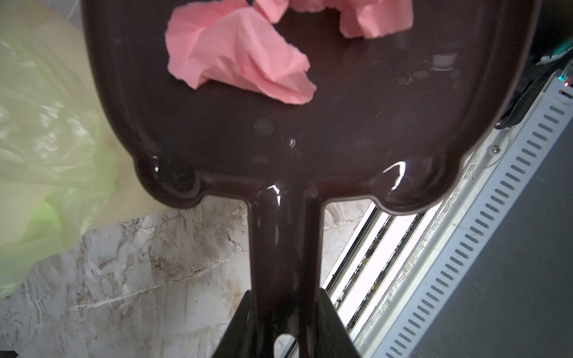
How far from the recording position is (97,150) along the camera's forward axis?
5.15 inches

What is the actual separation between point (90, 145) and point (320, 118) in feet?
0.479

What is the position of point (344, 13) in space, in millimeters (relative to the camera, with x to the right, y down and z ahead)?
(20, -54, 66)

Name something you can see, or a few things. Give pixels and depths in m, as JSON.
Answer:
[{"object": "dark brown dustpan", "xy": [341, 124], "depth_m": 0.077}]

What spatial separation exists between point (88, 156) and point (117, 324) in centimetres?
38.3

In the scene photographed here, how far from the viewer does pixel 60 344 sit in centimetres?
38.6

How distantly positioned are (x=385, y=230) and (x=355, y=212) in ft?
0.156

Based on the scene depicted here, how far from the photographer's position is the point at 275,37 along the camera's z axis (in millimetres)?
64

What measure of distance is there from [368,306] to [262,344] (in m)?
0.281

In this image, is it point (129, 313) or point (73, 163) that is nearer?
point (73, 163)

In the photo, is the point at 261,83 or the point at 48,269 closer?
the point at 261,83

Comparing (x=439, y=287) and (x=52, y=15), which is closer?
(x=52, y=15)

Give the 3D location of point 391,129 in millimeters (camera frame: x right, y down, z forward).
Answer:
(42, -22, 77)

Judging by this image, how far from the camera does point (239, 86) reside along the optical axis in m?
0.073

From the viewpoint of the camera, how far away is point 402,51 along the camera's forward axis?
0.072 meters

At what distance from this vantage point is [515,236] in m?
0.255

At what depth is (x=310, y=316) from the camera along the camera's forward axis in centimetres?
7.5

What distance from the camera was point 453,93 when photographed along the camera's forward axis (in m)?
0.076
